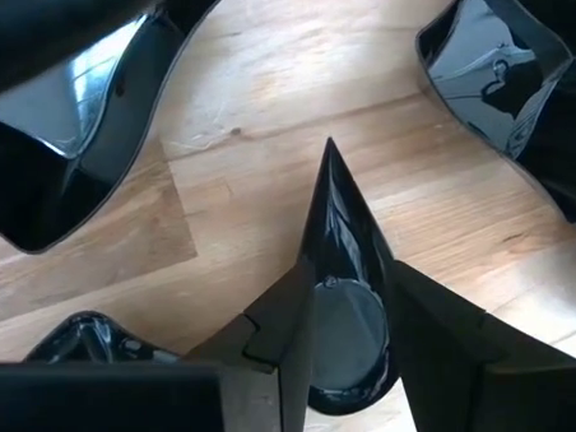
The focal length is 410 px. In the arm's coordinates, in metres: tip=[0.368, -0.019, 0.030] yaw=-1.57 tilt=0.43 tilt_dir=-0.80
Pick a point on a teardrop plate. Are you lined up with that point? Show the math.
Teardrop plate: at (338, 258)
Going straight down, the gripper lands at: (334, 273)
Error right in the image ≈ 0.001 m
Error up in the image ≈ 0.005 m
Image right, in the arm's axes = (cos(yaw), sin(yaw)) = (cos(-1.57), sin(-1.57)) = (0.001, -1.000)
Image up, in the arm's axes = (-sin(yaw), cos(yaw)) = (1.000, 0.001)
Move = error right · image right + error up · image up = 0.001 · (0.001, -1.000) + 0.005 · (1.000, 0.001) = (0.005, -0.001) m
New position = tip + move = (0.368, -0.019) + (0.005, -0.001) = (0.373, -0.020) m
Distance to move = √(0.005² + (-0.001)²) = 0.005 m
Lined up (within 0.02 m)? 0.005 < 0.02, so yes
